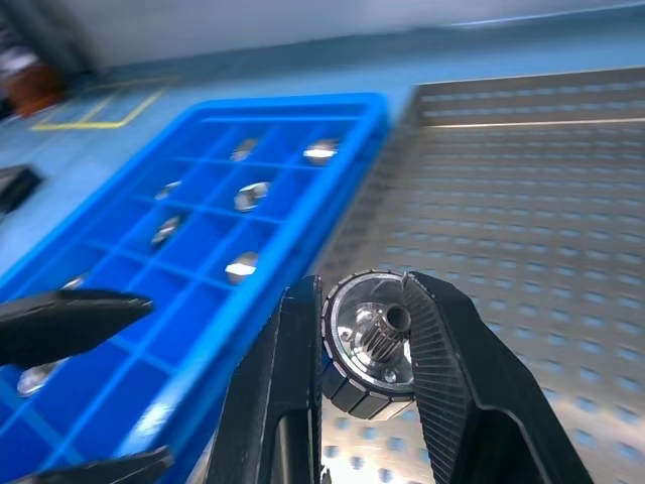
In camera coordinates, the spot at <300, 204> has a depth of 28 cm.
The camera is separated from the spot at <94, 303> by 15 cm.
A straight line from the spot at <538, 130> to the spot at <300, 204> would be 22 cm long.
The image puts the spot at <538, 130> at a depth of 34 cm.
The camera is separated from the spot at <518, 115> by 34 cm.
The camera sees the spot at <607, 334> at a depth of 21 cm.
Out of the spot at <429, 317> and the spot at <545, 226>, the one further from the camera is the spot at <545, 226>.
